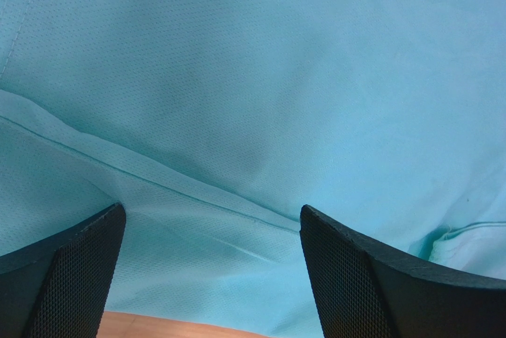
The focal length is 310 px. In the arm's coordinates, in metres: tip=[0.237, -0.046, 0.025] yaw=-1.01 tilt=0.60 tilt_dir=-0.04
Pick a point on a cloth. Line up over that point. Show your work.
Cloth: at (218, 113)
Spot straight below the gripper: (198, 193)
Gap right in the picture ≈ 0.011 m
Gap up in the picture ≈ 0.044 m
Picture right, in the arm's axes = (cos(yaw), sin(yaw)) = (cos(-1.01), sin(-1.01)) = (0.532, -0.847)
Picture up, in the arm's axes = (-sin(yaw), cos(yaw)) = (0.847, 0.532)
Move = gap right × picture right + gap up × picture up = 0.011 × (0.532, -0.847) + 0.044 × (0.847, 0.532) = (0.043, 0.014) m
Target = tip + move = (0.237, -0.046) + (0.043, 0.014) = (0.280, -0.032) m
Length of the move = √(0.043² + 0.014²) = 0.045 m
Lined up before moving (within 0.02 m)? 0.045 ≥ 0.02, so no
